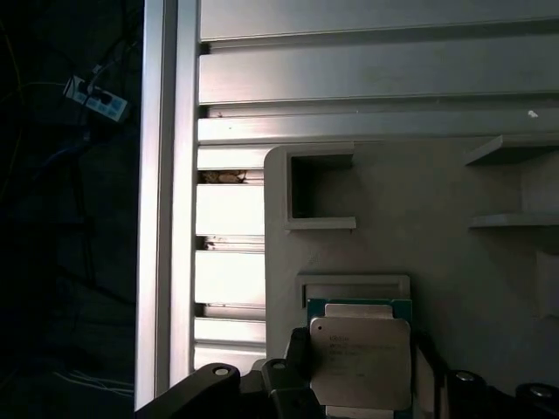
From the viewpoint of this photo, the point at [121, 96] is 1.006 m away.
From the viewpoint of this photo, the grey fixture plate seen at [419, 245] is 0.178 m away.
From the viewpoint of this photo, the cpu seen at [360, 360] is 0.136 m away.
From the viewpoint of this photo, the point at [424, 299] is 0.177 m away.
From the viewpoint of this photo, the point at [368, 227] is 0.183 m away.
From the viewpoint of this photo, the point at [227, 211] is 0.203 m away.
